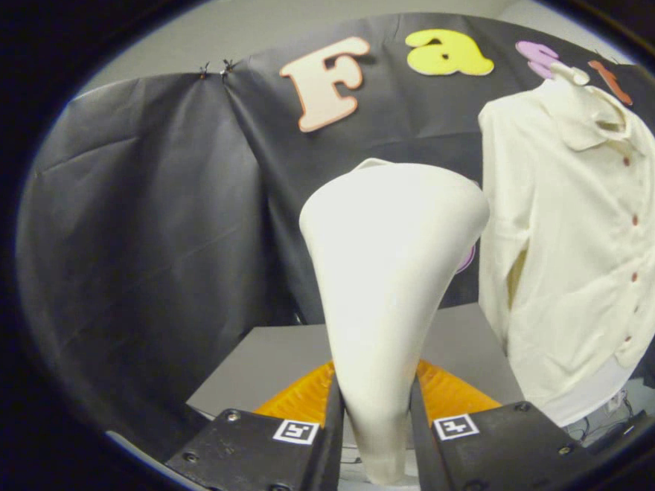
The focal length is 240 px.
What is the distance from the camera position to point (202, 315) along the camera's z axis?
0.546 meters

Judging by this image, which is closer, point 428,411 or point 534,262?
point 428,411

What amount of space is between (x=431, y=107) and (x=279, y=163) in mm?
425

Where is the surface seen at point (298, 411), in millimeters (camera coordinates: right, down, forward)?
(-17, 77, 78)

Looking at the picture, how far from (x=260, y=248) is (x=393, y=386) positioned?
0.595 metres

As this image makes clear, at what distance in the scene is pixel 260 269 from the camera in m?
0.641

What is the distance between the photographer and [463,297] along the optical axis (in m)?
0.563

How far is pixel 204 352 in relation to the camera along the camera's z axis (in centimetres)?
53.1

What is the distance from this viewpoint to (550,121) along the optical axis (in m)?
0.159

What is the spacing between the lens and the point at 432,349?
0.291 m

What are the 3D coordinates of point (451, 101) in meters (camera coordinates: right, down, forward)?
(0.274, -0.418, 0.441)

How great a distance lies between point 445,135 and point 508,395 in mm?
601

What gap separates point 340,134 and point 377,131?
9.4 cm

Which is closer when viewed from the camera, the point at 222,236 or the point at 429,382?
the point at 429,382

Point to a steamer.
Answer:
[391, 280]

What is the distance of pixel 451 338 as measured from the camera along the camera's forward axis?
298 millimetres

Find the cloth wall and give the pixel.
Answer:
(149,230)

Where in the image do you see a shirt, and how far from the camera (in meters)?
[580, 244], 0.167 meters

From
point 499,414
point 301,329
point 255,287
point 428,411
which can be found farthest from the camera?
point 255,287

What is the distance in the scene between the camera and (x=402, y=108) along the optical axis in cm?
49.0
